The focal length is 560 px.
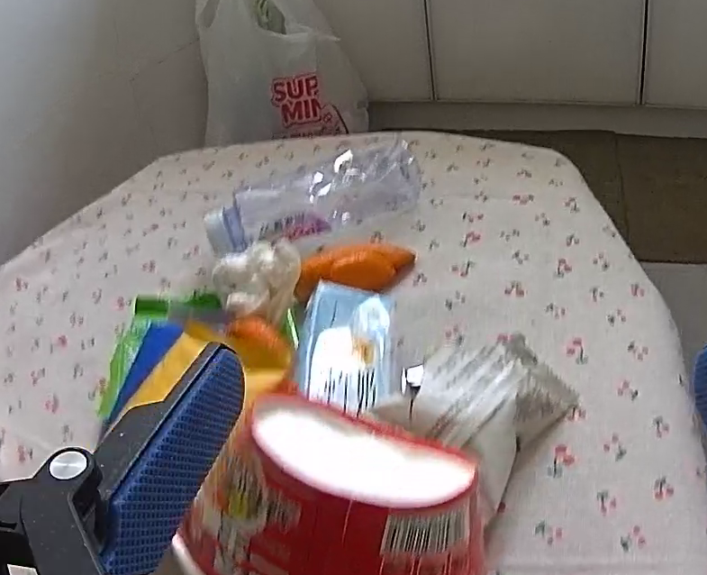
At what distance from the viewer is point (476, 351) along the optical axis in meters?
0.283

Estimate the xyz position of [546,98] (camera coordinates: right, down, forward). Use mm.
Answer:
(354, -349, 948)

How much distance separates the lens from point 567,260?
0.372 meters

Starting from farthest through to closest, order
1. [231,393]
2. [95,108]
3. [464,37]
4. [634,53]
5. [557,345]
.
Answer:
[464,37]
[634,53]
[95,108]
[557,345]
[231,393]

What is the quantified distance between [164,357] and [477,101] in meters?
0.867

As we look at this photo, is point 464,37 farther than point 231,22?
Yes

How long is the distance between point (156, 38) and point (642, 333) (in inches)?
33.66

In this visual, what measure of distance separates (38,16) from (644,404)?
2.626ft

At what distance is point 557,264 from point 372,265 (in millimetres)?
129

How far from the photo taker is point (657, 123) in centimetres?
90.8

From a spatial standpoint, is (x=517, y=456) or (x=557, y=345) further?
(x=557, y=345)

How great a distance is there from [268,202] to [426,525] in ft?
0.987

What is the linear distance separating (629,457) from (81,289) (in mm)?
439

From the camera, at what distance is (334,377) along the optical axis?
0.287 m

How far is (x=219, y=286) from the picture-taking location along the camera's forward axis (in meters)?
0.369

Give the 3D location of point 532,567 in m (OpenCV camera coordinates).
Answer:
(0.074, 0.132, 0.224)

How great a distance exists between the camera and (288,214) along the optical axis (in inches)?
16.35

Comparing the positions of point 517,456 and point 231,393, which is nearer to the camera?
point 231,393

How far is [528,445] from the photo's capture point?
0.899 feet

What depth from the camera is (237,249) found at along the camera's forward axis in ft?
1.400

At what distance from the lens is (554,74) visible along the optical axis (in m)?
0.908

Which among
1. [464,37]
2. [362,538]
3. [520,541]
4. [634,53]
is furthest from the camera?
[464,37]

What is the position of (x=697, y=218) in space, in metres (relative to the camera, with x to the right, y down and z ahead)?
(0.533, -0.095, 0.746)
